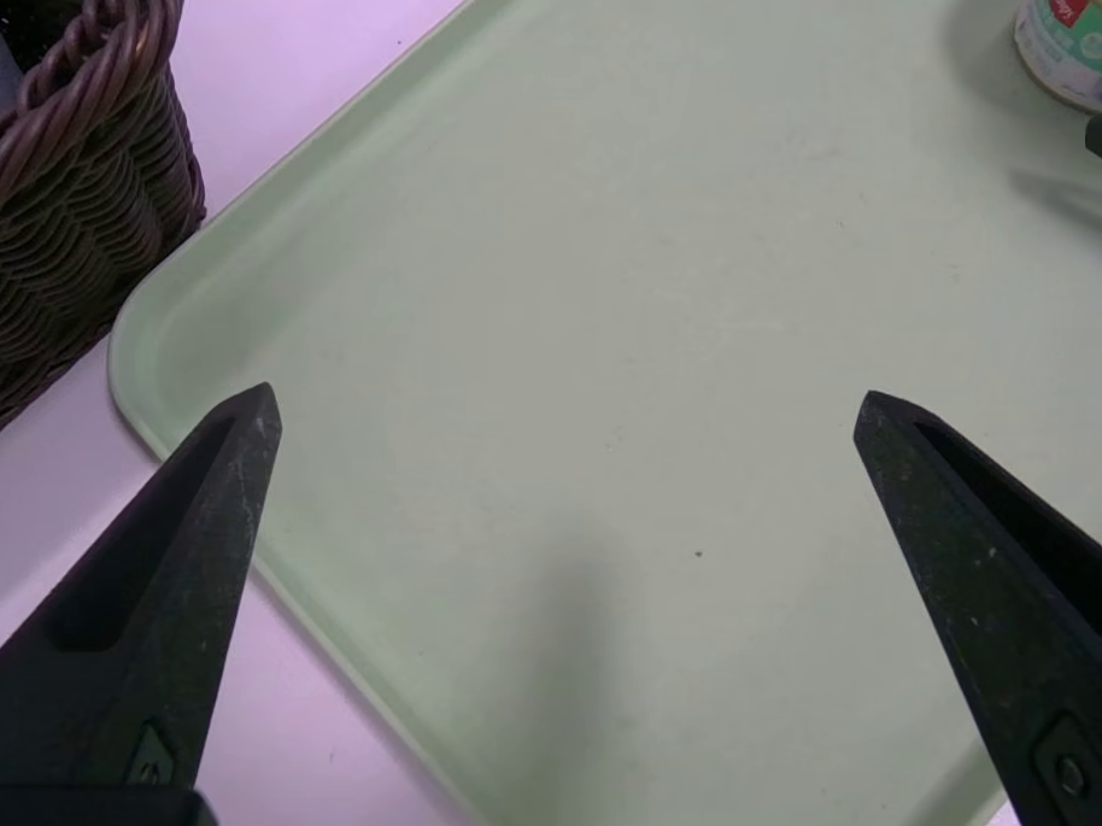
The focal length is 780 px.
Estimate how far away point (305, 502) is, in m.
0.232
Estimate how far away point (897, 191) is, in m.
0.238
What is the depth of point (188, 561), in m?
0.084
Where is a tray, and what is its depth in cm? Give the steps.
Location: (664, 221)
Edges: (381, 711), (1071, 111)
Span in pixels = √((1071 − 381)² + (711 − 111)²) = 914 px
Physical span ≈ 27.4 cm
Distance = focal length × physical span / span in pixels = 780 × 27.4 / 914 = 23.4 cm
